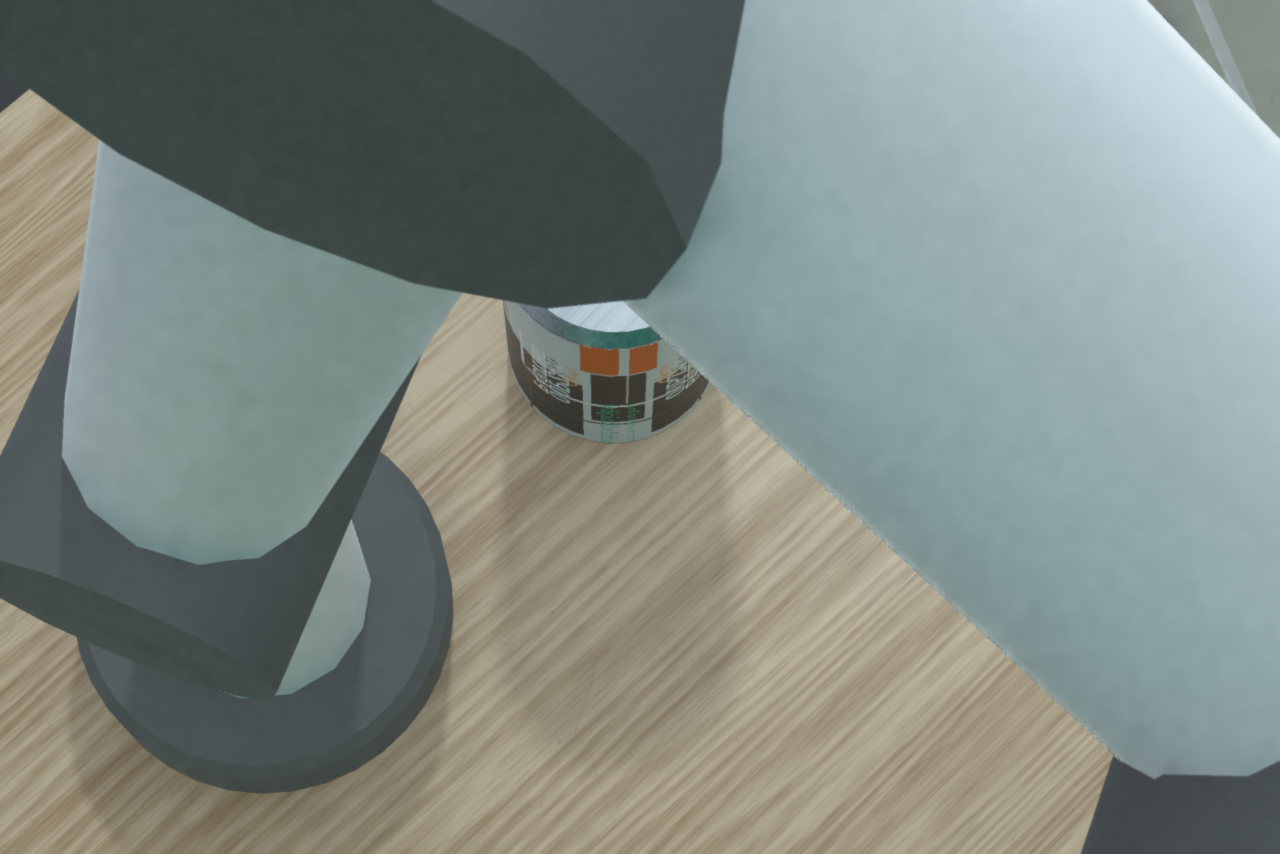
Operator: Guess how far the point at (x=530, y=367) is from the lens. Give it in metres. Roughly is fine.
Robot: Approximately 0.89 m
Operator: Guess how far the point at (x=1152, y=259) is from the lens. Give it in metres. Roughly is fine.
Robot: Approximately 0.31 m
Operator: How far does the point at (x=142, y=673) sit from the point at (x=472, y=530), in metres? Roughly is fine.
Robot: Approximately 0.12 m
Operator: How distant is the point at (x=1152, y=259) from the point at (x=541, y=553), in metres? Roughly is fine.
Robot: Approximately 0.62 m
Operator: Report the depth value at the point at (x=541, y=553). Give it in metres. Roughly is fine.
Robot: Approximately 0.92 m
